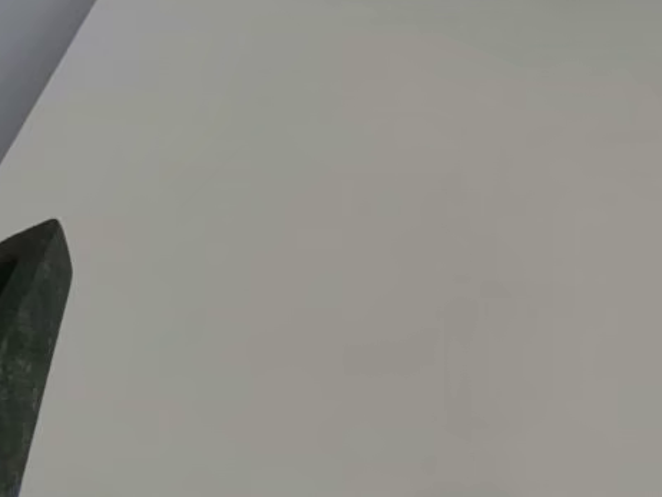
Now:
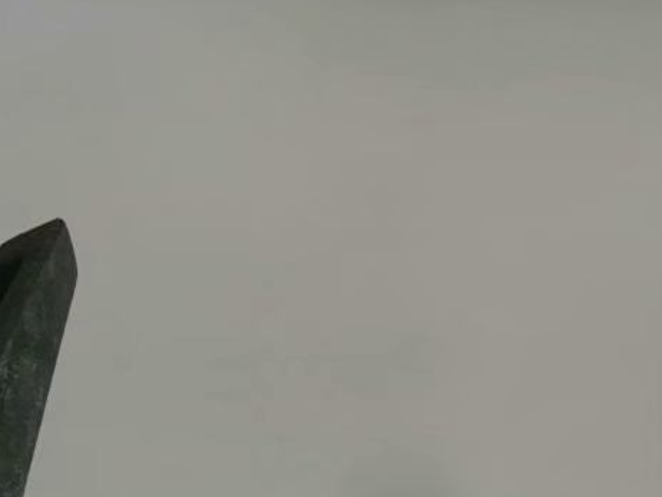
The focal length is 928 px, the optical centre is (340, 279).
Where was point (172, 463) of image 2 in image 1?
[404, 474]
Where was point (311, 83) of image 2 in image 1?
[512, 98]
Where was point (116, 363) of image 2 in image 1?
[350, 382]
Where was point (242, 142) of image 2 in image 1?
[450, 163]
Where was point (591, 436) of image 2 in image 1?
out of view
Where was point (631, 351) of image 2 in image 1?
out of view
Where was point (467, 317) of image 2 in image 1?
out of view
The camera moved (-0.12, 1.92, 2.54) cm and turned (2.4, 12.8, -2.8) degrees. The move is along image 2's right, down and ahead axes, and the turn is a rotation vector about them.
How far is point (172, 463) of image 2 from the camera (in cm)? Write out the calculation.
Same point in image 1: (404, 474)
Lens distortion: small
Corrected for the turn = (404, 474) rotated by (-2.4, -12.8, 2.8) degrees = (184, 515)
Parallax in y = 515 - 463 = 52 px
Pixels from centre = 515 - 279 = 236 px
Depth = (focal length · move down - pixels from centre · move ahead) / parallax = (928 · 1.92 - 236 · 2.54) / 52 = (1781.76 - 599.44) / 52 = 1182.32 / 52 = 22.7 cm
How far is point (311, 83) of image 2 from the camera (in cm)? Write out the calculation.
Same point in image 1: (512, 98)
Lens distortion: small
Corrected for the turn = (512, 98) rotated by (-2.4, -12.8, 2.8) degrees = (310, 144)
Parallax in y = 144 - 83 = 61 px
Pixels from centre = 144 - 279 = -135 px
Depth = (focal length · move down - pixels from centre · move ahead) / parallax = (928 · 1.92 - (-135) · 2.54) / 61 = (1781.76 - (-342.9)) / 61 = 2124.66 / 61 = 34.8 cm
